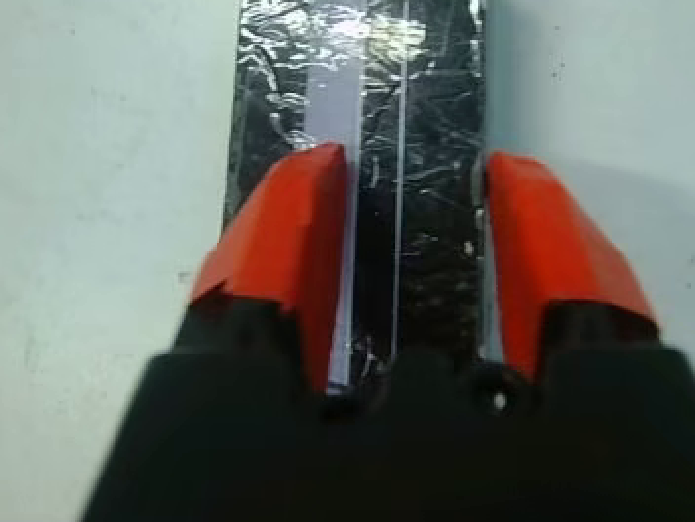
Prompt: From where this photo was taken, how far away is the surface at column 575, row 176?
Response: Roughly 5.3 inches

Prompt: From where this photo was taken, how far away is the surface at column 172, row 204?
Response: Roughly 6.2 inches

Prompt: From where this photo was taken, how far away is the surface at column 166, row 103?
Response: Roughly 6.4 inches

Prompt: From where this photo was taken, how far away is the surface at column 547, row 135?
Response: Roughly 5.4 inches

